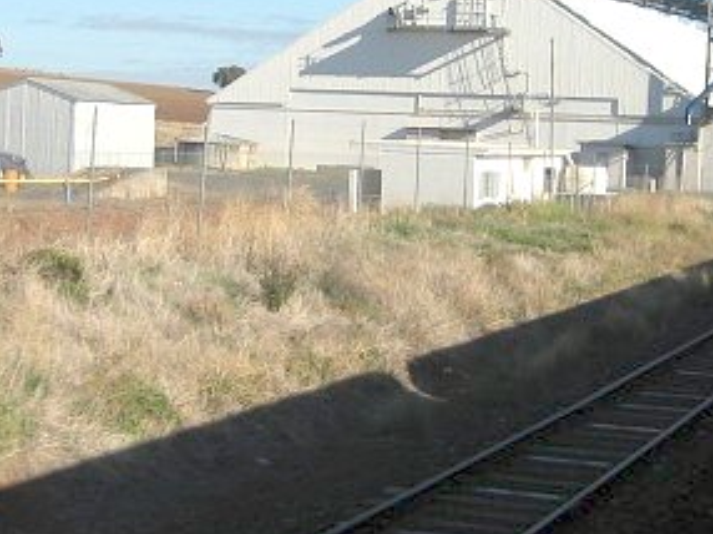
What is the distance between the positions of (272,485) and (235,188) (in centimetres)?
2901

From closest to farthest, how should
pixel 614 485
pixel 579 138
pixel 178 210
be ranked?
pixel 614 485, pixel 178 210, pixel 579 138

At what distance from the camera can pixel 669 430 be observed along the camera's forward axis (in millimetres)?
14691

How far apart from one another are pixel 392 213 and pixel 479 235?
2.30m

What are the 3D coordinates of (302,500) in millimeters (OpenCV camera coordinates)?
(-415, 1793, 12173)

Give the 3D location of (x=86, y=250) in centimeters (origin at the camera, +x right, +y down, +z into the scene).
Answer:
(-319, -20, 1833)

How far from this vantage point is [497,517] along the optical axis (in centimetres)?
1144

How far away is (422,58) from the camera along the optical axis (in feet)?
213

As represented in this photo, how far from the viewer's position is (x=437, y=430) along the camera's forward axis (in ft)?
50.9

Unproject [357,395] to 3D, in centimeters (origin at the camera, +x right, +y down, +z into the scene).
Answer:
(1, 136, 1670)

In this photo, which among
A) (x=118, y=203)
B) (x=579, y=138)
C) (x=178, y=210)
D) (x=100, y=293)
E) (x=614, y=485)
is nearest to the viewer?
(x=614, y=485)

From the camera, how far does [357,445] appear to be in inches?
579

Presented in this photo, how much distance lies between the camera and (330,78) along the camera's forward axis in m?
66.0

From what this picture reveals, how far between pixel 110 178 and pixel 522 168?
14.1 m

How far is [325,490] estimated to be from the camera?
12564 mm

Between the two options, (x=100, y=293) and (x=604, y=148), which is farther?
(x=604, y=148)

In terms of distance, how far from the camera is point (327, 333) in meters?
18.5

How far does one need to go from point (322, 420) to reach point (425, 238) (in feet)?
41.8

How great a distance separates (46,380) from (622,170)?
162 feet

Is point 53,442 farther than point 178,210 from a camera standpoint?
No

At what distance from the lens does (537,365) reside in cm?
1922

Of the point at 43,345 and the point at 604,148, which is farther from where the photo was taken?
the point at 604,148

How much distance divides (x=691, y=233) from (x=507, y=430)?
25.8 metres
